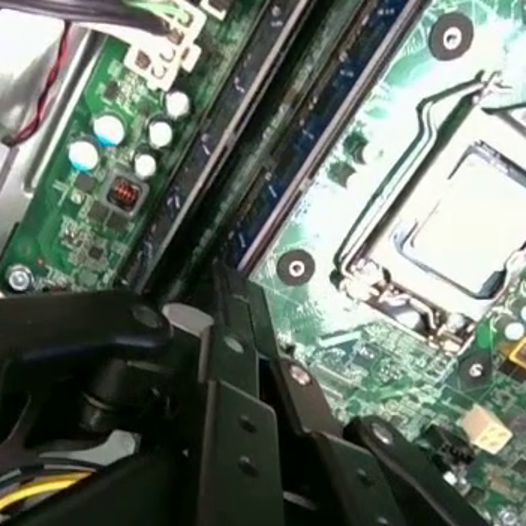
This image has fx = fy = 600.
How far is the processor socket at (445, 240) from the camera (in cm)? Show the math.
Physical size ≈ 6.5 cm
Endpoints: (392, 317), (523, 129)
Size in the image = sqrt((523 - 392)^2 + (317 - 129)^2) = 229 px
Depth = focal length * physical size / size in the image = 600 * 6.5 / 229 = 17.0 cm
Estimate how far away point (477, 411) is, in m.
0.209
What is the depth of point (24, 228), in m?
0.177
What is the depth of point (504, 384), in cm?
20.8
